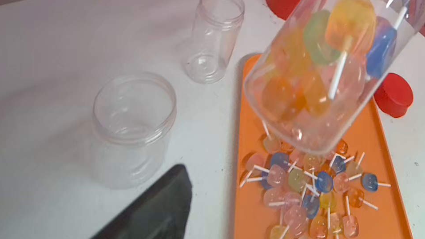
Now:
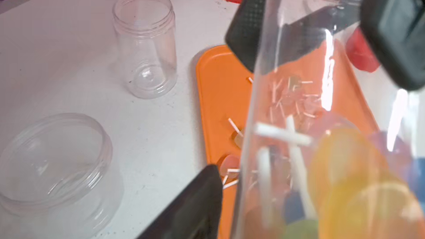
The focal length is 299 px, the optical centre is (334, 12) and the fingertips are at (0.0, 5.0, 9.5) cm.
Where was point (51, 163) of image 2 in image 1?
[132, 109]
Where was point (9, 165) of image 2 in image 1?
[106, 97]
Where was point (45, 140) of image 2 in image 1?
[132, 89]
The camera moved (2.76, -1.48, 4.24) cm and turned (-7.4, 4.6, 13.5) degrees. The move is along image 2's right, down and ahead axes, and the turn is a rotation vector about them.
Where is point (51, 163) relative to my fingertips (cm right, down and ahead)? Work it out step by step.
Match in image 1: (132, 109)
Lens distortion: small
Corrected for the turn = (132, 109) rotated by (7.4, -4.6, -13.5) degrees = (130, 119)
Disparity in x = 130 - 51 = 79 px
Pixels from centre = 130 - 334 = -204 px
Depth = (focal length * move right - pixels from centre * move ahead) / disparity = (299 * 2.76 - (-204) * 4.24) / 79 = (825.24 - (-864.96)) / 79 = 1690.2 / 79 = 21.4 cm
Right of the camera: about -20.3 cm
Down from the camera: about 10.2 cm
From the fingertips = (right, down, depth) - fingertips = (-20.3, 10.2, 21.4) - (0.0, 5.0, 9.5) = (-20.3, 5.2, 11.9) cm
Between the fingers? no
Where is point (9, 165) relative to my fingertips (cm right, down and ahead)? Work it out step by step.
Match in image 1: (106, 97)
Lens distortion: small
Corrected for the turn = (106, 97) rotated by (7.4, -4.6, -13.5) degrees = (99, 115)
Disparity in x = 99 - 9 = 90 px
Pixels from centre = 99 - 334 = -235 px
Depth = (focal length * move right - pixels from centre * move ahead) / disparity = (299 * 2.76 - (-235) * 4.24) / 90 = (825.24 - (-996.4)) / 90 = 1821.64 / 90 = 20.2 cm
Right of the camera: about -22.0 cm
Down from the camera: about 9.8 cm
From the fingertips = (right, down, depth) - fingertips = (-22.0, 9.8, 20.2) - (0.0, 5.0, 9.5) = (-22.0, 4.8, 10.7) cm
Between the fingers? no
